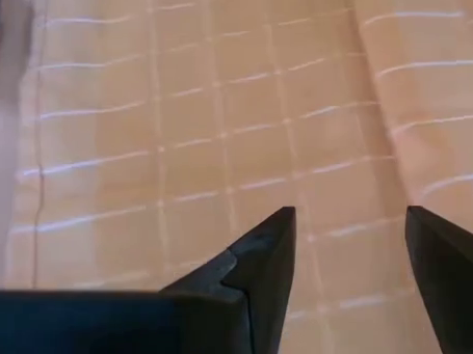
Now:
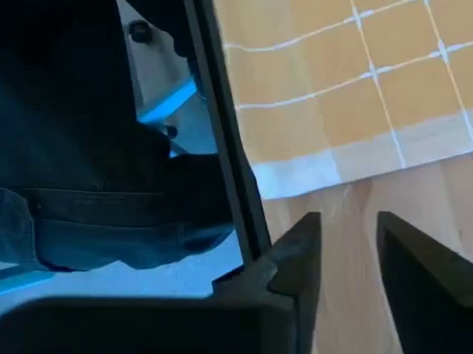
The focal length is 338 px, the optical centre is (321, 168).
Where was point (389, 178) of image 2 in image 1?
out of view
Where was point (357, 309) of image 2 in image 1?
out of view
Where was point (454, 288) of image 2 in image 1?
on the gripper
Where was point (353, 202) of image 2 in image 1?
out of view
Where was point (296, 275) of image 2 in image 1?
on the gripper
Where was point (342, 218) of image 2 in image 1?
out of view
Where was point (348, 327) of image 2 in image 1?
out of view
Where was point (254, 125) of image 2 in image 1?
out of view
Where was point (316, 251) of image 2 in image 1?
on the gripper
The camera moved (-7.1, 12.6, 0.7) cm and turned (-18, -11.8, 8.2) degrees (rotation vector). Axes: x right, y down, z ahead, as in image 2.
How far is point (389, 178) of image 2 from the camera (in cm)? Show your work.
Same point in image 1: out of view, so can't triangulate
Depth ≈ 16.9 cm
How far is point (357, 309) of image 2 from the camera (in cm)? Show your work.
Same point in image 1: out of view, so can't triangulate
Depth ≈ 17.4 cm
